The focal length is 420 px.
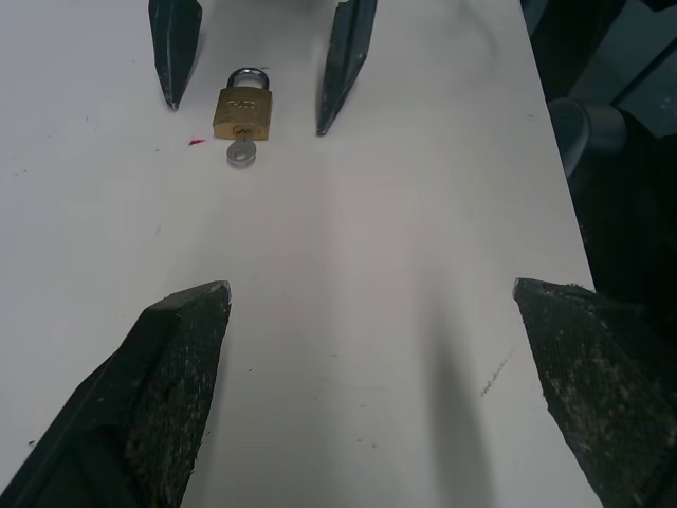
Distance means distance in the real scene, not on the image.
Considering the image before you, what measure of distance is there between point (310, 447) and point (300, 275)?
0.189 ft

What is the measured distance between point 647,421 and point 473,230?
0.371ft

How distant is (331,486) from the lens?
0.119 meters

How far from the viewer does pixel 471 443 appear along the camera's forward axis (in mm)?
127

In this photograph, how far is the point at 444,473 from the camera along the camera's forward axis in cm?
12.2

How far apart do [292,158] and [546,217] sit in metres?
0.110

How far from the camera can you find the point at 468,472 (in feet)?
0.401

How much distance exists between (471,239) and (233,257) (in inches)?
3.62

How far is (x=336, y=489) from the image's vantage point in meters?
0.119

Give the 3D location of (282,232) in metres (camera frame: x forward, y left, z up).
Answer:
(0.161, 0.021, 0.009)

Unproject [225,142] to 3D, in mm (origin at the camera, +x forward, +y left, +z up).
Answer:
(180, 49, 50)

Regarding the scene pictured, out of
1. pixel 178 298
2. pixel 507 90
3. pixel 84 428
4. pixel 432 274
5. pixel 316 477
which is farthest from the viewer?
pixel 507 90

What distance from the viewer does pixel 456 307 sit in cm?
15.0

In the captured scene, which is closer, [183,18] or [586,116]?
[183,18]

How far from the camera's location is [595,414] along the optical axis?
72 millimetres

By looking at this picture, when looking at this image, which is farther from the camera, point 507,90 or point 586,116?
point 586,116

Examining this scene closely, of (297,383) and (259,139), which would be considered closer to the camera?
(297,383)

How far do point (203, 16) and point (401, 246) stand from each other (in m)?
0.166

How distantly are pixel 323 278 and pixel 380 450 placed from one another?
60mm

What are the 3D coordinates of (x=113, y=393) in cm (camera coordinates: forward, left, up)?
(6.0, 3.2, -2.0)

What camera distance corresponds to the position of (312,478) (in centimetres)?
11.9

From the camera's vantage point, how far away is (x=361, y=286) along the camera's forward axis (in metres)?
0.152

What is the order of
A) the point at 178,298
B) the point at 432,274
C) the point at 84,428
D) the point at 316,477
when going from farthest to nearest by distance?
the point at 432,274 → the point at 316,477 → the point at 178,298 → the point at 84,428
